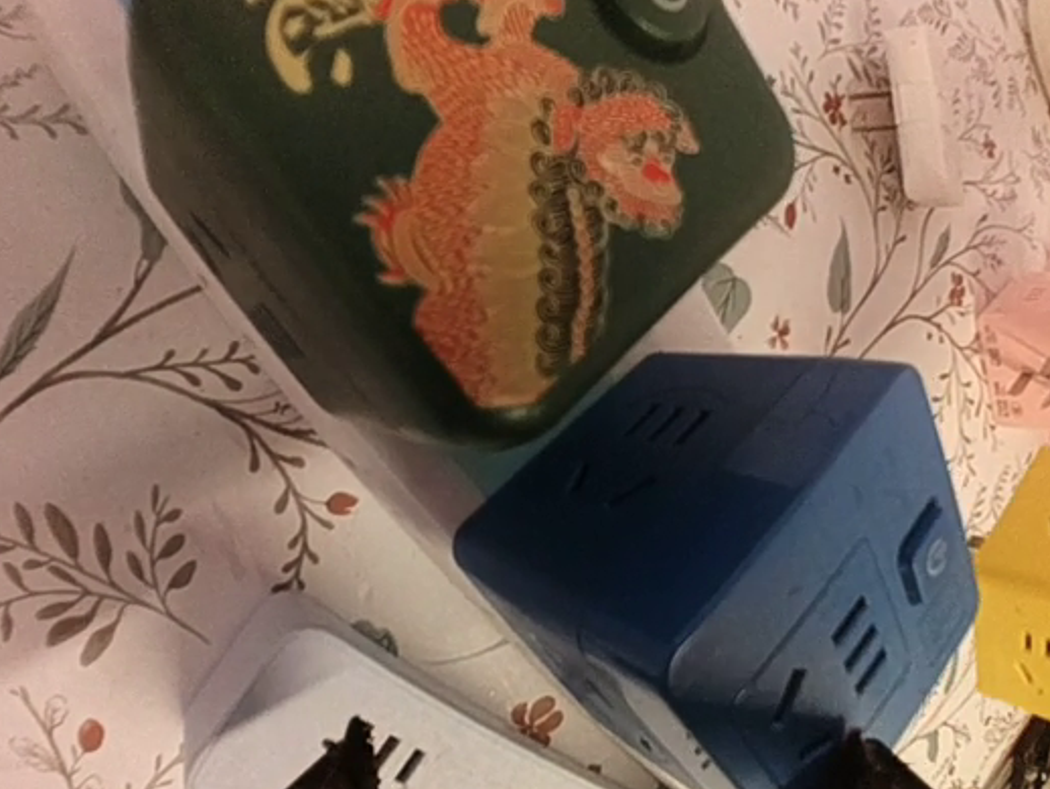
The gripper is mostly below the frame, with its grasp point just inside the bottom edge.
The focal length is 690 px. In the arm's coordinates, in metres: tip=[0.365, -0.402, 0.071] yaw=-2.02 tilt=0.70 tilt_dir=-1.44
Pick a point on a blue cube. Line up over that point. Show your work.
Blue cube: pixel (730, 540)
Spot straight below the gripper: (437, 637)
Gap right in the image ≈ 0.006 m
Gap up in the image ≈ 0.041 m
Image right, in the arm's axes = (cos(yaw), sin(yaw)) = (cos(-2.02), sin(-2.02)) = (-0.434, -0.901)
Image up, in the arm's axes = (-sin(yaw), cos(yaw)) = (0.901, -0.434)
Move = gap right × image right + gap up × image up = 0.006 × (-0.434, -0.901) + 0.041 × (0.901, -0.434) = (0.034, -0.023) m
Goal = tip + move = (0.365, -0.402) + (0.034, -0.023) = (0.399, -0.425) m
Length of the move = √(0.034² + (-0.023)²) = 0.041 m
Lined up to begin with (within 0.02 m)? 0.041 ≥ 0.02, so no
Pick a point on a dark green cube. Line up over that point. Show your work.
Dark green cube: pixel (448, 177)
Spot straight below the gripper: (437, 637)
Gap right in the image ≈ -0.030 m
Gap up in the image ≈ 0.076 m
Image right, in the arm's axes = (cos(yaw), sin(yaw)) = (cos(-2.02), sin(-2.02)) = (-0.434, -0.901)
Image up, in the arm's axes = (-sin(yaw), cos(yaw)) = (0.901, -0.434)
Move = gap right × image right + gap up × image up = -0.030 × (-0.434, -0.901) + 0.076 × (0.901, -0.434) = (0.081, -0.006) m
Goal = tip + move = (0.365, -0.402) + (0.081, -0.006) = (0.446, -0.408) m
Length of the move = √(0.081² + (-0.006)²) = 0.081 m
Lined up to begin with (within 0.02 m)? 0.081 ≥ 0.02, so no
